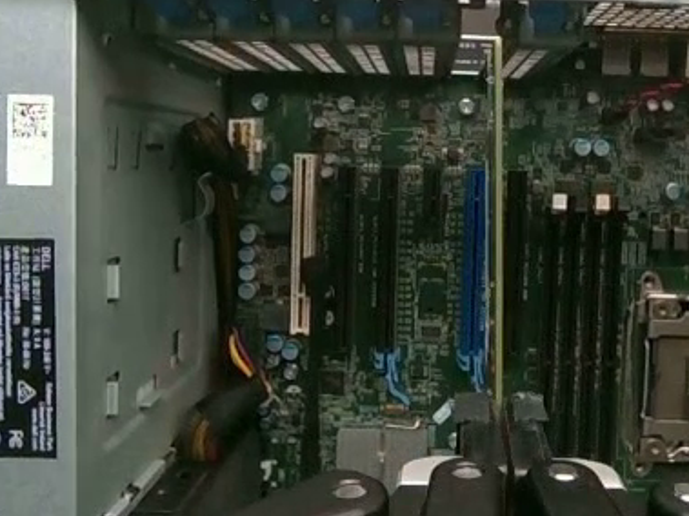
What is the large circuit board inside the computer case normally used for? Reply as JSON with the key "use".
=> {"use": "connecting the computer's parts so they can work together"}
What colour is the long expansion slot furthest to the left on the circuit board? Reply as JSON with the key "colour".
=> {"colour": "white"}
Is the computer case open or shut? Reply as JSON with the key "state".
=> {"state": "open"}
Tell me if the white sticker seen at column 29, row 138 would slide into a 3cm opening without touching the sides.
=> Yes
